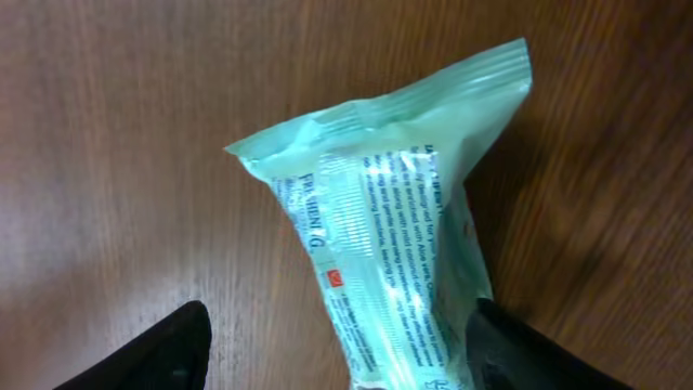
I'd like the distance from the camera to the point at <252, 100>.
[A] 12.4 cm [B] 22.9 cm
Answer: [A] 12.4 cm
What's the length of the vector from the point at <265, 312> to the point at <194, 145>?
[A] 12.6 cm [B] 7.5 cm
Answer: [B] 7.5 cm
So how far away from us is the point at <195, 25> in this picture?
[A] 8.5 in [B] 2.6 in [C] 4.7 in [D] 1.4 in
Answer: [C] 4.7 in
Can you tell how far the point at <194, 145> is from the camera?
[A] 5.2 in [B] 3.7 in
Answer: [A] 5.2 in
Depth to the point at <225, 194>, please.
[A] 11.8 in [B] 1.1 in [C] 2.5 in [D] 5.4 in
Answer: [D] 5.4 in
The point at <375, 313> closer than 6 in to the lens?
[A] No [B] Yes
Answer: [B] Yes
